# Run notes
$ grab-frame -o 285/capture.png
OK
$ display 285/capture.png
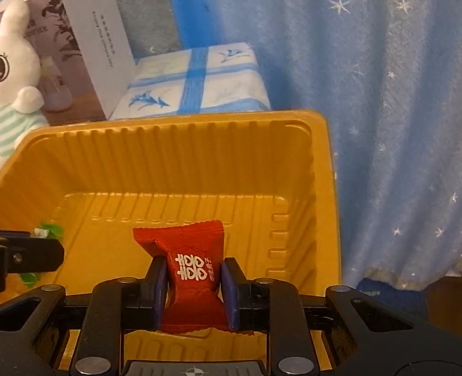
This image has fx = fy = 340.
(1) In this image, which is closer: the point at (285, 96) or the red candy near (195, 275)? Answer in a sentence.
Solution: Depth-wise, of the point at (285, 96) and the red candy near (195, 275), the nearer is the red candy near (195, 275).
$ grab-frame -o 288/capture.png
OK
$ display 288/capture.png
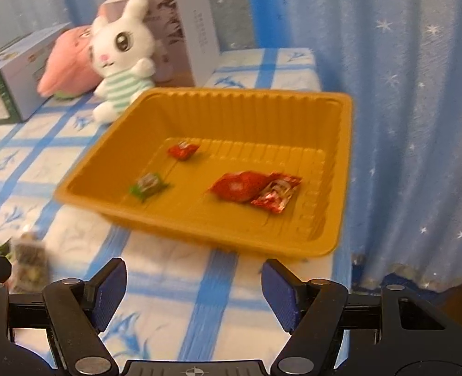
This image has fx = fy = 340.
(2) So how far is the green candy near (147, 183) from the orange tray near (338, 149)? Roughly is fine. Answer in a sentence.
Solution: Measured in 3D, the distance from the green candy near (147, 183) to the orange tray near (338, 149) is 0.21 meters.
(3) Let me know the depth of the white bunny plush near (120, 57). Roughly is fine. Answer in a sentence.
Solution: The range from the camera to the white bunny plush near (120, 57) is 0.47 meters.
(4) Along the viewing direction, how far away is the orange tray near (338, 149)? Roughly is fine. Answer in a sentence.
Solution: Looking through the camera, the orange tray near (338, 149) is about 0.31 meters away.
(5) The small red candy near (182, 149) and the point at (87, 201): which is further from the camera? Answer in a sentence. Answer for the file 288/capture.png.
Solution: Checking the small red candy near (182, 149) against the point at (87, 201), the farther from the camera turns out to be the small red candy near (182, 149).
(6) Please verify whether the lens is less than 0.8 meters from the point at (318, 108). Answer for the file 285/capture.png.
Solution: yes
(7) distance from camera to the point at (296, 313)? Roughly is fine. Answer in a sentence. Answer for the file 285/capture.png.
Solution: The camera is separated from the point at (296, 313) by 0.08 meters.
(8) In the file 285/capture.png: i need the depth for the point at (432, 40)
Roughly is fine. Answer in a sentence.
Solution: Along the camera's viewing axis, the point at (432, 40) is 0.42 meters out.
